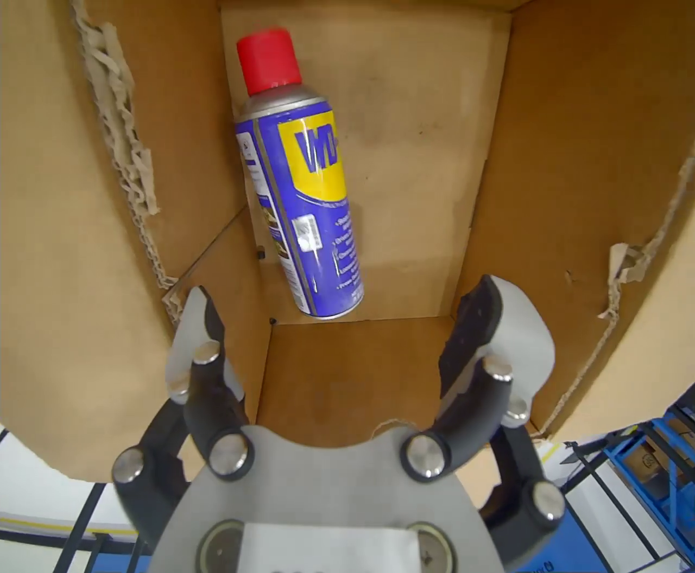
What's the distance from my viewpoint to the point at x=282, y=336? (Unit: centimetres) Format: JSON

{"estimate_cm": 28.7}

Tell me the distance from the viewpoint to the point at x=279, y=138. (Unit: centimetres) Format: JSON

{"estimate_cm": 15.1}

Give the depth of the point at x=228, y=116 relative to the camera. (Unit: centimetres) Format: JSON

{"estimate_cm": 18.4}

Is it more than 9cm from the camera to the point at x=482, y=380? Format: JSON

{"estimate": false}

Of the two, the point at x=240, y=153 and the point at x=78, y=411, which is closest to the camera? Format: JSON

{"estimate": "point at x=78, y=411"}

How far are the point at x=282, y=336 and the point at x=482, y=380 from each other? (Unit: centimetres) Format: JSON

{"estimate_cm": 24.6}

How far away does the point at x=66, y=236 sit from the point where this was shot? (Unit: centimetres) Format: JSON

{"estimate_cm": 8.8}

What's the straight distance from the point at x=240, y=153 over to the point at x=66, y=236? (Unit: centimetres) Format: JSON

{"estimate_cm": 15.4}

